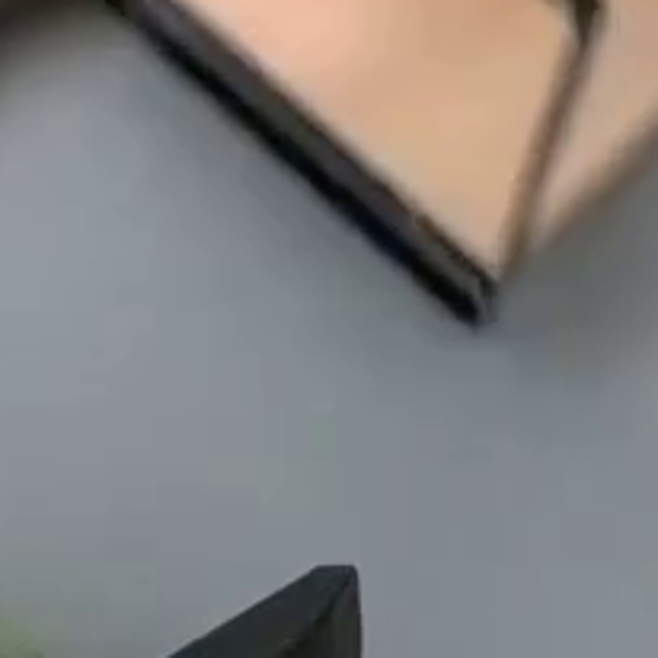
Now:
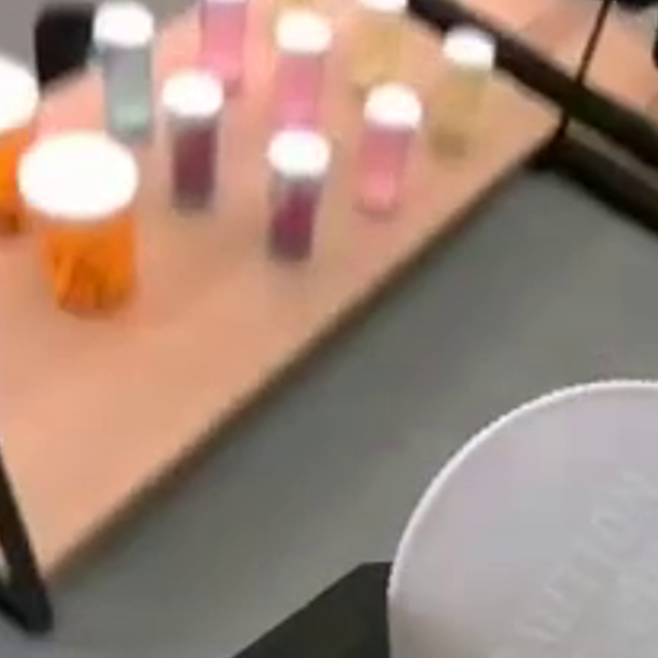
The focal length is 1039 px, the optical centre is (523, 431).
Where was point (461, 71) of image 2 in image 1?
out of view
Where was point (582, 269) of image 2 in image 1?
out of view
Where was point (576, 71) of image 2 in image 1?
out of view
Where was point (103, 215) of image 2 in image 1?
out of view
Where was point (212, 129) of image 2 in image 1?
out of view
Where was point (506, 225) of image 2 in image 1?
out of view
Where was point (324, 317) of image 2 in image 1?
out of view
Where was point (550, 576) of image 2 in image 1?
out of view
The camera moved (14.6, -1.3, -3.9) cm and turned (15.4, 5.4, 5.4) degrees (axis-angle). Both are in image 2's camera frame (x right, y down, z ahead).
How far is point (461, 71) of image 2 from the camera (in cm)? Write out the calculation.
Same point in image 1: out of view, so can't triangulate
Depth by eye: about 53.9 cm
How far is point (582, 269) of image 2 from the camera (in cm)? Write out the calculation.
Same point in image 1: out of view, so can't triangulate
Depth by eye: about 61.1 cm
